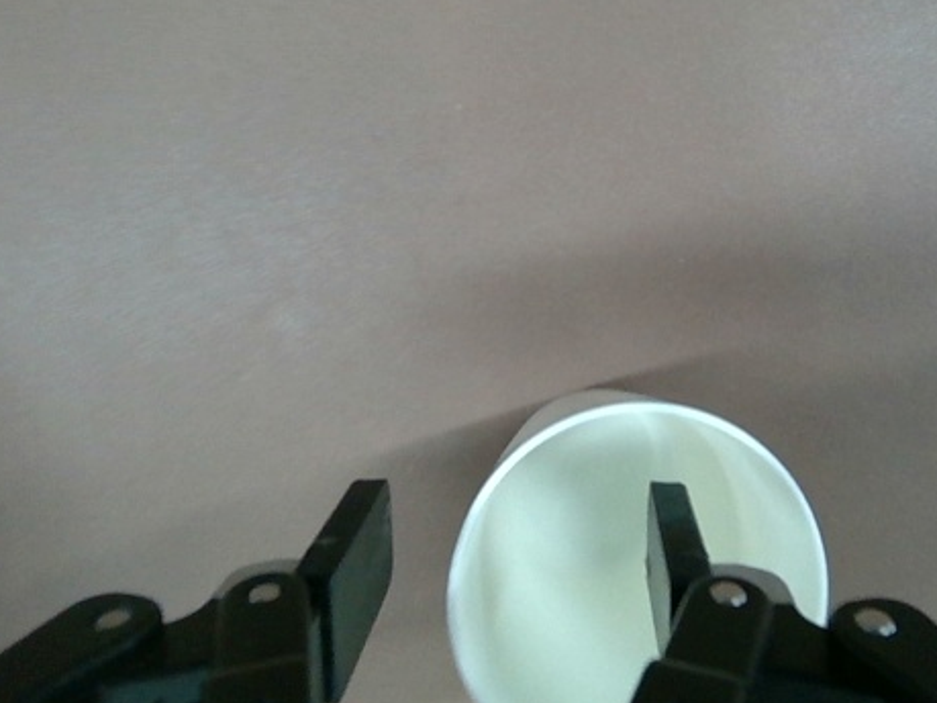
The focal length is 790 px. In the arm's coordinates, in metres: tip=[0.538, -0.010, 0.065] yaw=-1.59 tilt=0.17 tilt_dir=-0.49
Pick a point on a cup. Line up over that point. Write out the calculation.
Cup: pixel (548, 597)
Going straight down, the gripper lands at: (514, 474)
Error right in the picture ≈ 0.009 m
Error up in the picture ≈ -0.032 m
Picture right, in the arm's axes = (cos(yaw), sin(yaw)) = (cos(-1.59), sin(-1.59)) = (-0.019, -1.000)
Picture up, in the arm's axes = (-sin(yaw), cos(yaw)) = (1.000, -0.019)
Move = error right * picture right + error up * picture up = 0.009 * (-0.019, -1.000) + (-0.032) * (1.000, -0.019) = (-0.032, -0.008) m
Goal = tip + move = (0.538, -0.010) + (-0.032, -0.008) = (0.506, -0.018) m
Length of the move = sqrt((-0.032)^2 + (-0.008)^2) = 0.033 m
Already lined up (within 0.02 m)? 0.033 >= 0.02, so no
